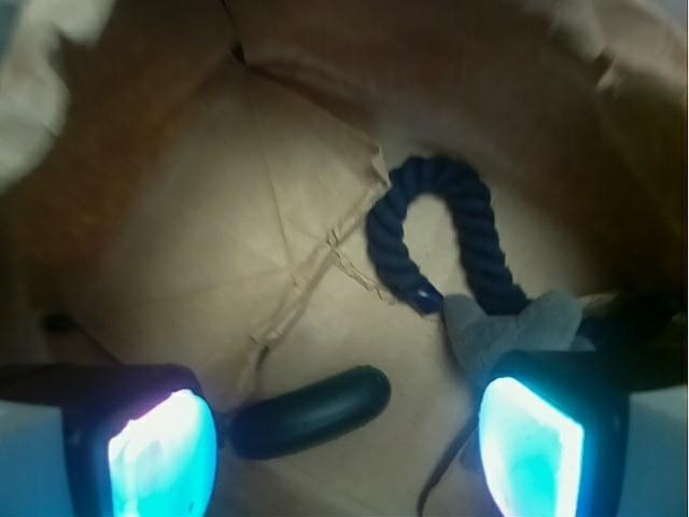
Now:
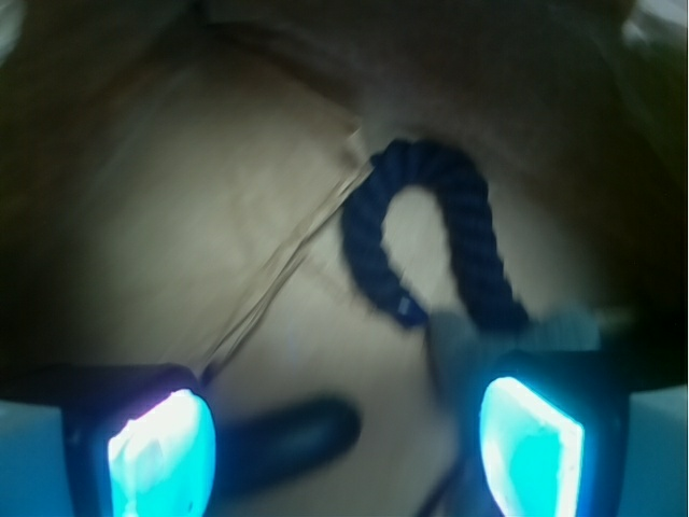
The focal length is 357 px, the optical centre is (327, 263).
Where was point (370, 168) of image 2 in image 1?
[390, 181]
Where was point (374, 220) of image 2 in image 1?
[394, 223]
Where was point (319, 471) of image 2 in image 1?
[355, 435]
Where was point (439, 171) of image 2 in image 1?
[448, 180]
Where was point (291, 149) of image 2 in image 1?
[322, 165]
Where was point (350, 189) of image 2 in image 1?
[375, 199]
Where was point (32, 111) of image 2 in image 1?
[105, 141]
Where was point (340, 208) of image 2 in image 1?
[366, 215]
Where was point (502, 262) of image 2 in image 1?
[503, 254]
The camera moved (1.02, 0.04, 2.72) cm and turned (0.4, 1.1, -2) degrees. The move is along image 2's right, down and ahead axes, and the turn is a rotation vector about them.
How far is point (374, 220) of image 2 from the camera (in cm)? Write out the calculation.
Match in image 1: (394, 223)
Lens distortion: small
Without the rotation = (394, 223) rotated by (-0.4, -1.1, 2) degrees = (388, 228)
Disparity in x = 388 − 374 = 14 px
Pixels from centre = 388 − 327 = 61 px
Depth = (focal length × move right − pixels from centre × move ahead) ÷ disparity = (357 × 1.02 − 61 × 2.72) ÷ 14 = (364.14 − 165.92) ÷ 14 = 198.22 ÷ 14 = 14.2 cm
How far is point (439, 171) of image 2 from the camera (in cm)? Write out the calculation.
Match in image 1: (448, 180)
Lens distortion: small
Without the rotation = (448, 180) rotated by (-0.4, -1.1, 2) degrees = (443, 187)
Disparity in y = 187 − 171 = 16 px
Pixels from centre = 187 − 263 = -76 px
Depth = (focal length × move down − pixels from centre × move ahead) ÷ disparity = (357 × 0.04 − (-76) × 2.72) ÷ 16 = (14.28 − (-206.72)) ÷ 16 = 221 ÷ 16 = 13.8 cm
